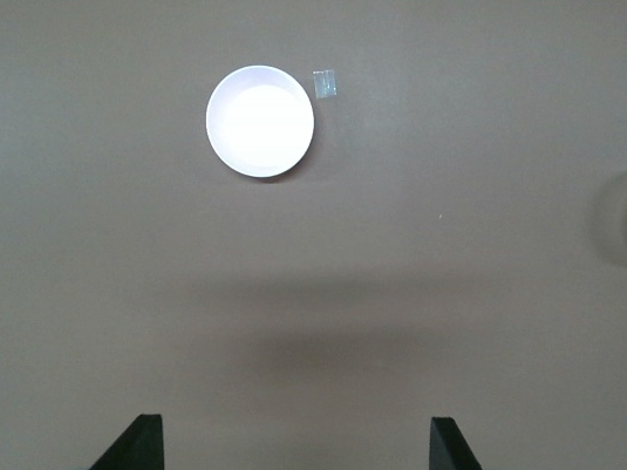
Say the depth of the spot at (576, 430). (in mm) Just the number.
568
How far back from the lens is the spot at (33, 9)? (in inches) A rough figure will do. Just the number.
22
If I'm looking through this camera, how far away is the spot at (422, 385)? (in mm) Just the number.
574
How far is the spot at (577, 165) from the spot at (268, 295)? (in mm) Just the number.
404
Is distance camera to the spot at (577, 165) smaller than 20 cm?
no
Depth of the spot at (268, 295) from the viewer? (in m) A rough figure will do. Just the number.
0.57
